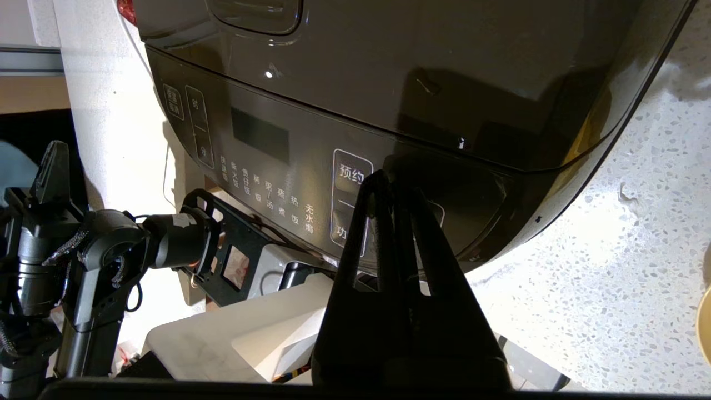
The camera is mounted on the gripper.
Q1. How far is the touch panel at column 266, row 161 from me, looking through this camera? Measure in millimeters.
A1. About 173 mm from the camera.

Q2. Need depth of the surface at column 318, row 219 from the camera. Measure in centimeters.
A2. Somewhere near 16.4 cm.

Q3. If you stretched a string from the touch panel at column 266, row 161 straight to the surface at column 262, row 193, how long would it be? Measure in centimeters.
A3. I'd say 2.2 cm.

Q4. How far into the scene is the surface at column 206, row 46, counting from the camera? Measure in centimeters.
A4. It's 17.0 cm away.

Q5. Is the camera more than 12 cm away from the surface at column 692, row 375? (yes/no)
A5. yes

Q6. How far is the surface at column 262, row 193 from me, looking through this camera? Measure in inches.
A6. I'd estimate 7.4 in.

